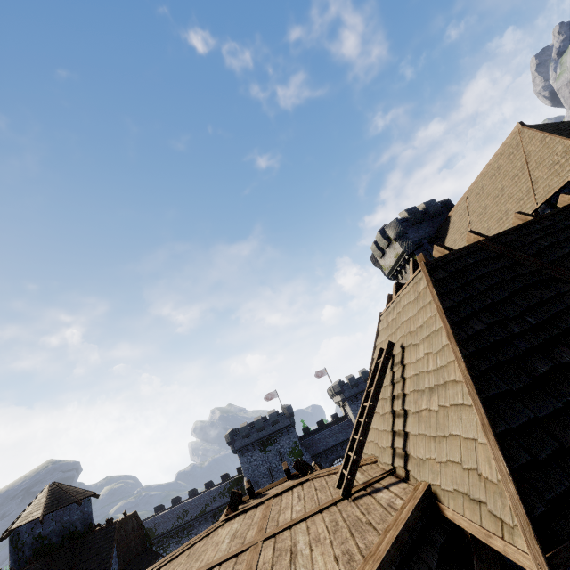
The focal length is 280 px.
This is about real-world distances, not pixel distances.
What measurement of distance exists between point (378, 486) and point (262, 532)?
2377mm

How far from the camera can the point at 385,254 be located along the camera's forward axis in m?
32.0

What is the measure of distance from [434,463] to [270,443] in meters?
48.8

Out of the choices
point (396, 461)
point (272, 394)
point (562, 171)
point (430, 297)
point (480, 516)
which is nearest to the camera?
point (480, 516)

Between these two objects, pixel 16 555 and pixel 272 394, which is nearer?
pixel 16 555

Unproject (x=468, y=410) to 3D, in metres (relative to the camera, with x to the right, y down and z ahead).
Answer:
(2.19, 1.49, 3.39)

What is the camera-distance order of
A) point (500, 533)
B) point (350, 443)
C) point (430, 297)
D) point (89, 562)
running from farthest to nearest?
point (89, 562), point (350, 443), point (430, 297), point (500, 533)

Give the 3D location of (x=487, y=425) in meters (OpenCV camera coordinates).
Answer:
(2.12, 1.47, 2.98)

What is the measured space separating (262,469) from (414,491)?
48980 millimetres

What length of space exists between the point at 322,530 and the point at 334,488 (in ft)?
6.27

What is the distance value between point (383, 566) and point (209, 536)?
19.2 feet

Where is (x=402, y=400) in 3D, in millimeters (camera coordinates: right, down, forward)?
(2265, 2231, 5512)

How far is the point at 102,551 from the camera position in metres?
21.9

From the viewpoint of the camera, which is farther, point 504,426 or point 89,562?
point 89,562

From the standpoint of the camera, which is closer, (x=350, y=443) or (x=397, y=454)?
(x=397, y=454)

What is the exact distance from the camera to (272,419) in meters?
47.2

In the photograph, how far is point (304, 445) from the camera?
48719 millimetres

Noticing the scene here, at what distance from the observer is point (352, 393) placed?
49.0m

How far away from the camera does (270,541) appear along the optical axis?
15.9 ft

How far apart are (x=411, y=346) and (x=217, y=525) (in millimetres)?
6753

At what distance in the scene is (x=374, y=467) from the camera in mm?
6242

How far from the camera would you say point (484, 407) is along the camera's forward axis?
10.3 feet

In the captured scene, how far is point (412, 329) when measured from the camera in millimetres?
5523
